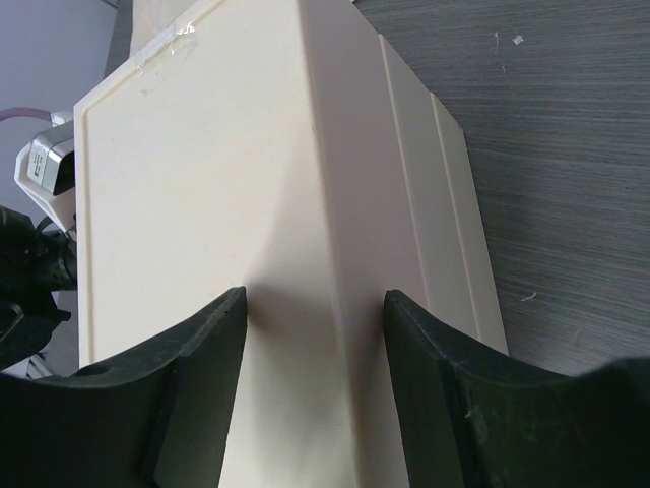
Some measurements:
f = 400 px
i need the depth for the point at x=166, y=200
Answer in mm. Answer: About 185 millimeters.
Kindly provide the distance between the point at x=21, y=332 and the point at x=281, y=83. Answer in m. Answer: About 0.339 meters.
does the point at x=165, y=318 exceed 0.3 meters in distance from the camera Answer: No.
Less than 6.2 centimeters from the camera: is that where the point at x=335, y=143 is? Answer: No.
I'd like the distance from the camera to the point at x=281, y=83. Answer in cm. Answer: About 14.6 centimeters.
